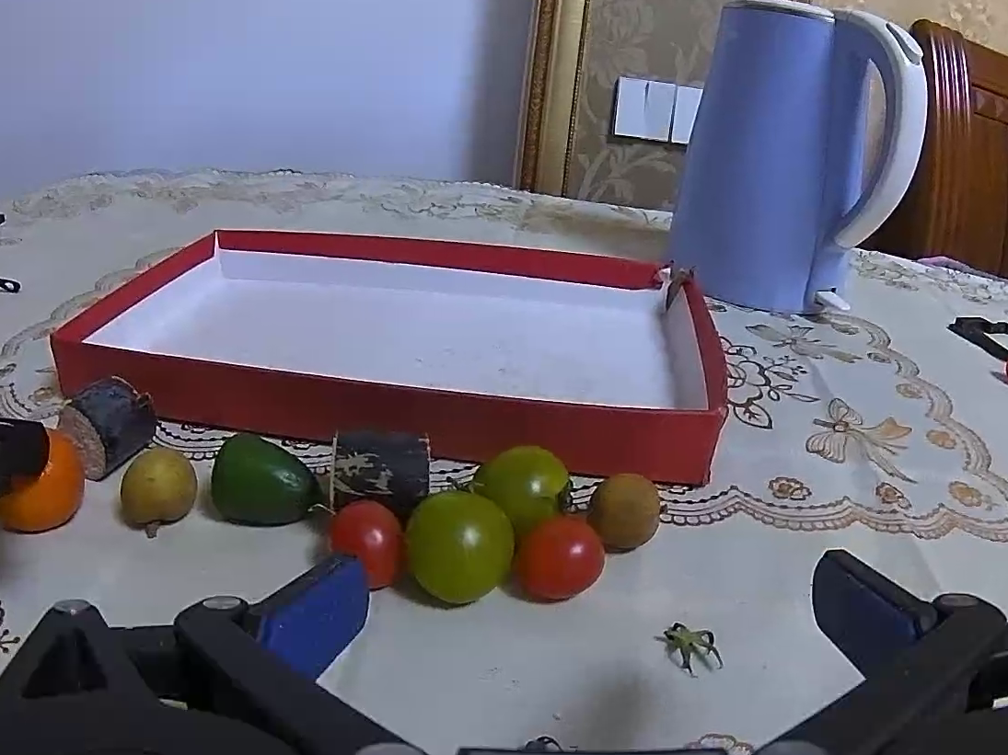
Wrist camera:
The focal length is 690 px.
Is the width of the small red tomato near (561,554) above 13 mm? (yes/no)
yes
The green tomato near (459,534) width in mm?
33
Which is the more faraway one, the green tomato near (459,534) or the blue kettle near (776,198)?
blue kettle
